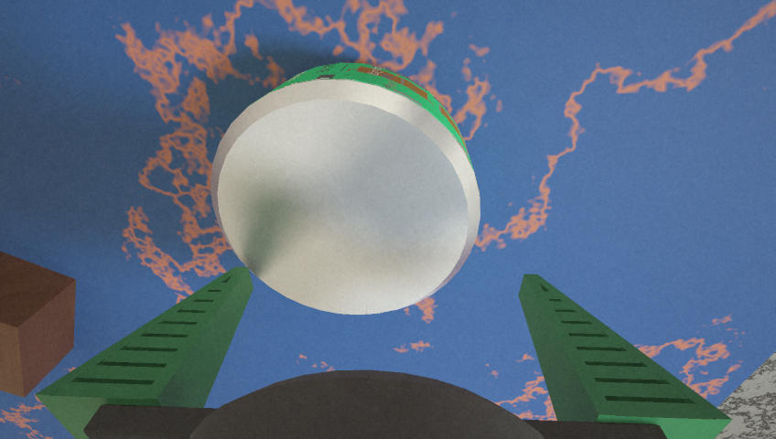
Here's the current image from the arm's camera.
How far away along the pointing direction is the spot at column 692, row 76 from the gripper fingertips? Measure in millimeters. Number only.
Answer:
33
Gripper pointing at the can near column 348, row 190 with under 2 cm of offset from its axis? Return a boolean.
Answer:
False
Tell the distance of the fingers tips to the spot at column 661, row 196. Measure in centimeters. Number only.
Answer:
10.9
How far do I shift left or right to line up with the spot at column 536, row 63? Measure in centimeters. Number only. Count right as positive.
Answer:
4.7
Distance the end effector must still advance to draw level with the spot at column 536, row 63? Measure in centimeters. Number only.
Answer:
3.5
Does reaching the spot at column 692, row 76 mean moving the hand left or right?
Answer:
right
